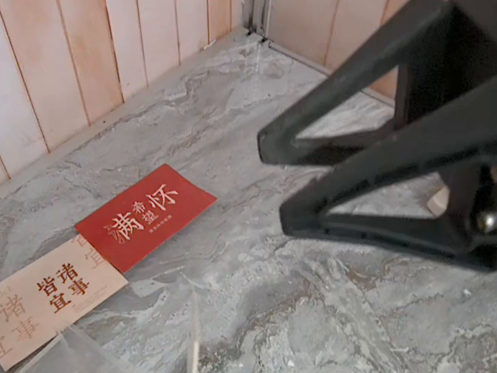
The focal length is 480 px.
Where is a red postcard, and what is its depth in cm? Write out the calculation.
Pixel: (156, 207)
Edges: (98, 251), (189, 181)
Size in the image = √((189 − 98)² + (251 − 181)²) = 115 px
Physical size ≈ 13.2 cm
Depth = focal length × physical size ÷ size in the image = 480 × 13.2 ÷ 115 = 55.1 cm
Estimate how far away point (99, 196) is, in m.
0.565
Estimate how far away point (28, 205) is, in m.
0.561
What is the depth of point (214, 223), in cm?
53.2
